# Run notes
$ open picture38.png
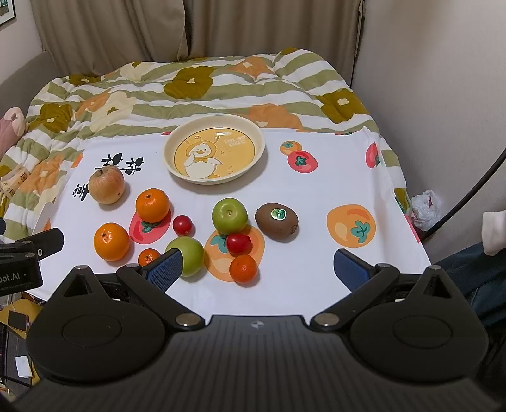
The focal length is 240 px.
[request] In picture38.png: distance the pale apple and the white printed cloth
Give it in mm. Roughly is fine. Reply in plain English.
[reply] Around 368 mm.
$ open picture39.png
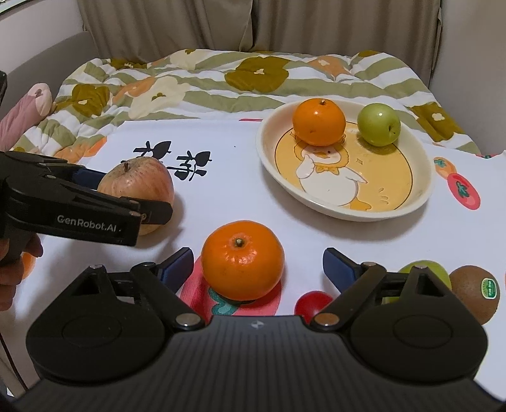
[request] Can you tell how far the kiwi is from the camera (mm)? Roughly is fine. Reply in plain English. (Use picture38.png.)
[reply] Approximately 331 mm.
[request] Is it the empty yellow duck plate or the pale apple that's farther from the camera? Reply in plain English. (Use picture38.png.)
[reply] The empty yellow duck plate, by depth.
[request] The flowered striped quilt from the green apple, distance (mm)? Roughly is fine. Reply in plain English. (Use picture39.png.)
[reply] My estimate is 718 mm.
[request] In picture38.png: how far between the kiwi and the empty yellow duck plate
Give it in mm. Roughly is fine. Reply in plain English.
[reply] About 219 mm, straight-line.
